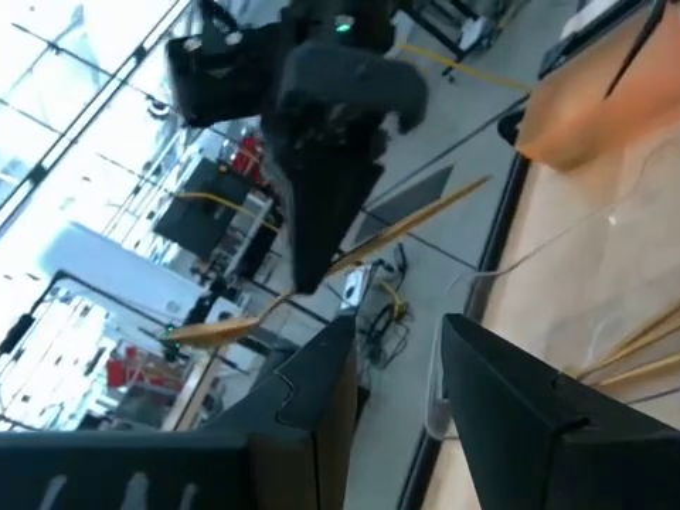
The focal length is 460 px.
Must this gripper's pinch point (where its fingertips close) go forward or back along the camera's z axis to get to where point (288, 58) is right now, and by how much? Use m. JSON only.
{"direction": "forward", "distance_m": 0.058}

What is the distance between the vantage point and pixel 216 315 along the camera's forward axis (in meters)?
3.041

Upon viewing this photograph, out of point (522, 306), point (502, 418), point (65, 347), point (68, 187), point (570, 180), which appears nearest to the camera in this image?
point (502, 418)

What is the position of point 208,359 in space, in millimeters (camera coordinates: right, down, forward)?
(-738, 588, 2601)

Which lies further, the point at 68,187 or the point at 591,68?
the point at 68,187

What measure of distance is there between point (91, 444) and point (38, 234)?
375.1 centimetres

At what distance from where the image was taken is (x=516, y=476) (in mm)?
68

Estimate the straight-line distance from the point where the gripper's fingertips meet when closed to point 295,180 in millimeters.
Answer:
133

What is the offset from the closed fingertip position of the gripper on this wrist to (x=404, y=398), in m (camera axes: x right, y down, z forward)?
(0.306, 0.690, 2.138)

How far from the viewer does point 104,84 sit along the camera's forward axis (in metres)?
3.477

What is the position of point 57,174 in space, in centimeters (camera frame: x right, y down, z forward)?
(-200.9, -56.9, 330.1)

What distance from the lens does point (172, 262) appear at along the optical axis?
3.406 metres

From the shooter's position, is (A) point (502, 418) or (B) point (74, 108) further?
(B) point (74, 108)

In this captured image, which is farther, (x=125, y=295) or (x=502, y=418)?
(x=125, y=295)

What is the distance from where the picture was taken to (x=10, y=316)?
299.4cm

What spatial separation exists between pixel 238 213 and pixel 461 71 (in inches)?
105.25

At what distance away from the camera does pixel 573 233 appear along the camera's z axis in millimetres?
503

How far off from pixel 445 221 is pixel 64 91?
2.908m

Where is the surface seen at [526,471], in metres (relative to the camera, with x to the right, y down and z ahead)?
(0.027, 0.031, 0.065)

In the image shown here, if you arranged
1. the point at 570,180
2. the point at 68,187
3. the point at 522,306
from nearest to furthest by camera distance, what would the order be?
the point at 522,306 → the point at 570,180 → the point at 68,187

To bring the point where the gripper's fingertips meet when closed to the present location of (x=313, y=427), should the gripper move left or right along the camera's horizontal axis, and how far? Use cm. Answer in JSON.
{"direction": "left", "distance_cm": 1.7}

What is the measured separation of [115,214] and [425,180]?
7.627 feet

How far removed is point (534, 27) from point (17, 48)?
12.237 ft

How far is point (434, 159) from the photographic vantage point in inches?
143.02

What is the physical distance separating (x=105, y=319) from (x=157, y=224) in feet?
2.922

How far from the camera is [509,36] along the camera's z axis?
11.991 feet

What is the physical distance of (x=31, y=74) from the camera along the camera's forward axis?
131.75 inches
